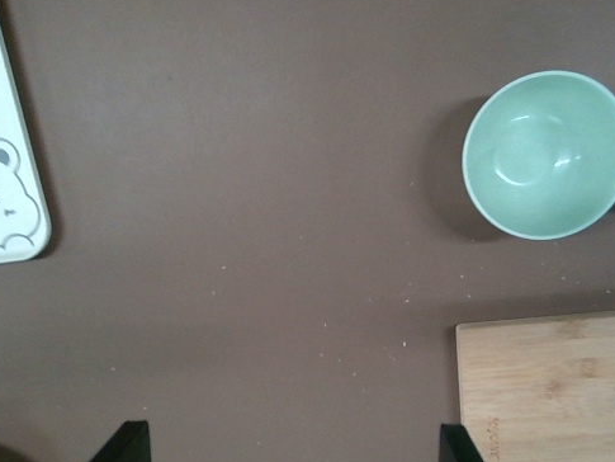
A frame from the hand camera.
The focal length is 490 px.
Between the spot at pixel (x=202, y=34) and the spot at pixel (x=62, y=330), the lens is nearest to the spot at pixel (x=202, y=34).
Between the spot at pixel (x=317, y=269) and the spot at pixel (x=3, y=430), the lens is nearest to the spot at pixel (x=317, y=269).
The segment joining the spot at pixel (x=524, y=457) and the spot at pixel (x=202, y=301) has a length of 33.0 centimeters.
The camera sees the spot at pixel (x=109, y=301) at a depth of 47.5 centimeters.
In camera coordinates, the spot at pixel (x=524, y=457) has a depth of 42.6 centimeters.
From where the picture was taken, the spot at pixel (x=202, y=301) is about 46.1 centimeters away.
